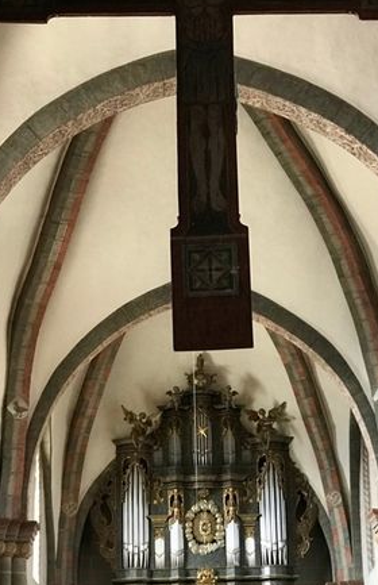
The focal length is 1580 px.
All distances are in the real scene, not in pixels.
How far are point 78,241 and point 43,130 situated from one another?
4956 millimetres

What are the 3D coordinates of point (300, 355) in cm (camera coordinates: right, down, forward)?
(186, 106, 2656)

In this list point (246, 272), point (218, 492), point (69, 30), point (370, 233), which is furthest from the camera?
point (218, 492)

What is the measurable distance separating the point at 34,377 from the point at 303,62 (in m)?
7.50

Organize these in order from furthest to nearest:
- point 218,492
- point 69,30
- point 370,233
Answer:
point 218,492 > point 370,233 > point 69,30

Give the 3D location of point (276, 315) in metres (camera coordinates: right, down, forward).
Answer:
(1.29, 0.34, 23.55)

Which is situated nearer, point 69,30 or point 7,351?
point 69,30

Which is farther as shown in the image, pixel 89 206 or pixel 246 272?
pixel 89 206

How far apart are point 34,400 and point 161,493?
6.54 meters

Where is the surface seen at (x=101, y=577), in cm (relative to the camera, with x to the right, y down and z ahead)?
(-159, 521, 2923)

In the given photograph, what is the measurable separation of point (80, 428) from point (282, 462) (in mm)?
3980

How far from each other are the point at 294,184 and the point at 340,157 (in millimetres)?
986

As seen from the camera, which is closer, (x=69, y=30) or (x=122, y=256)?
(x=69, y=30)

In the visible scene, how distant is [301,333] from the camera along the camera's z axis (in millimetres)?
23399

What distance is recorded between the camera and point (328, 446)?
27.0 metres

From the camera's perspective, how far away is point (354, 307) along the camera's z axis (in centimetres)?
2128

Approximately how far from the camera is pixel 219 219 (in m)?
7.81

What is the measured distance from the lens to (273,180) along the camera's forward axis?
844 inches

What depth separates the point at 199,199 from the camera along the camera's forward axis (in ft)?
25.9

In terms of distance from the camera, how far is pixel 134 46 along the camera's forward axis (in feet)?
57.3

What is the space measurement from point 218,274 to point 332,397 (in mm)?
19092

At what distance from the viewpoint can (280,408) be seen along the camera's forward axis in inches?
1128

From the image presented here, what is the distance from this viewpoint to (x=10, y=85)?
663 inches
